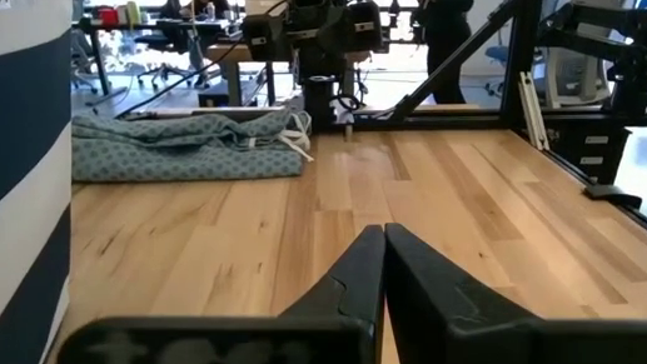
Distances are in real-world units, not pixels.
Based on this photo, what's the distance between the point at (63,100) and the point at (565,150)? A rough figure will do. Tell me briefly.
I'd say 0.84 m.
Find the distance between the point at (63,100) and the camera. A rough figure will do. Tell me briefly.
It's roughly 0.27 m from the lens.
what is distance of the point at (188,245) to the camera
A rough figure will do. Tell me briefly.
Close to 0.43 m.
